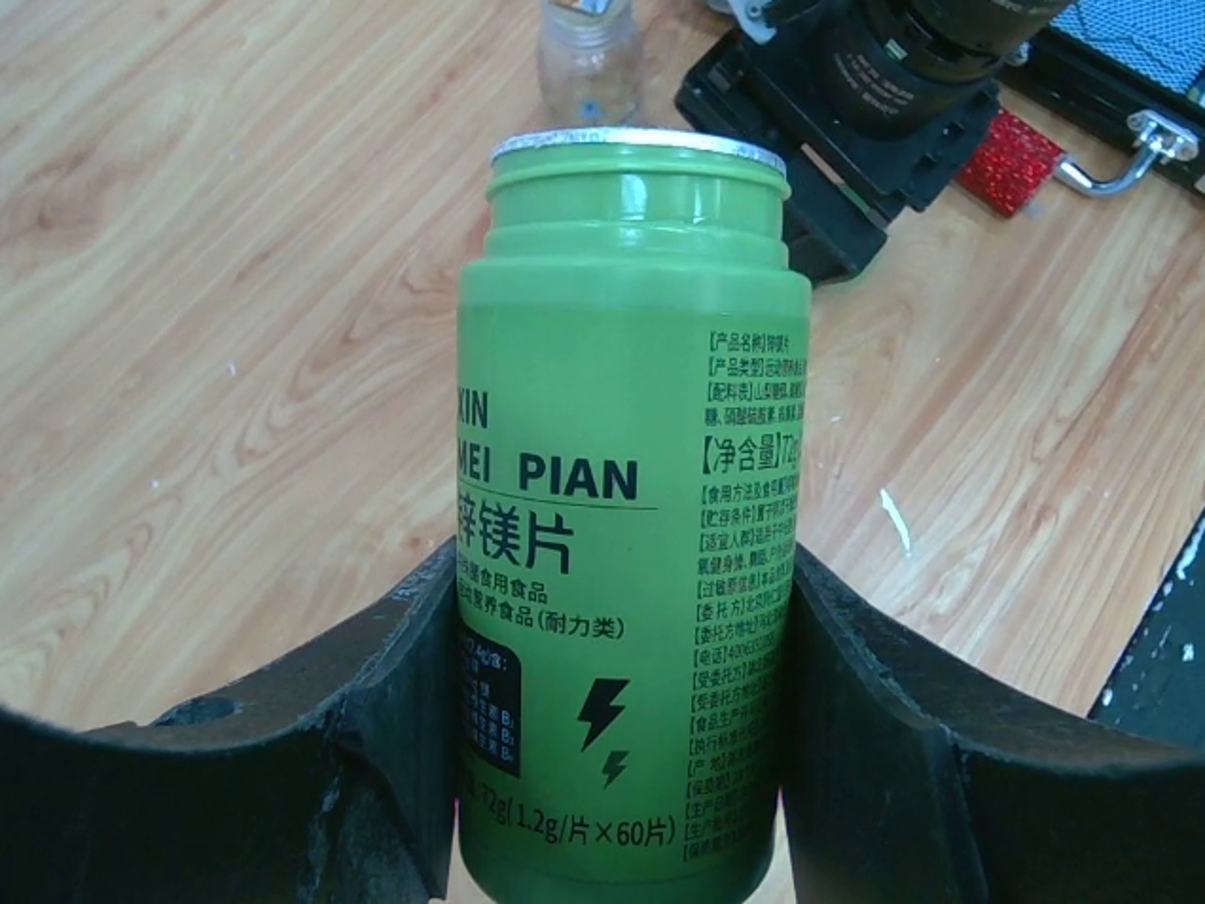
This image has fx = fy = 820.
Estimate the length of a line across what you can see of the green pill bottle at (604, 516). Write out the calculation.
Actual size ≈ 4.4 cm
Edges: (459, 514), (795, 519)
Apparent size = √((795 - 459)² + (519 - 514)²) = 336 px
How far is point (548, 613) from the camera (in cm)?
10.0
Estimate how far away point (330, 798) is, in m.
0.07
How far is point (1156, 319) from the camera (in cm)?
40.8
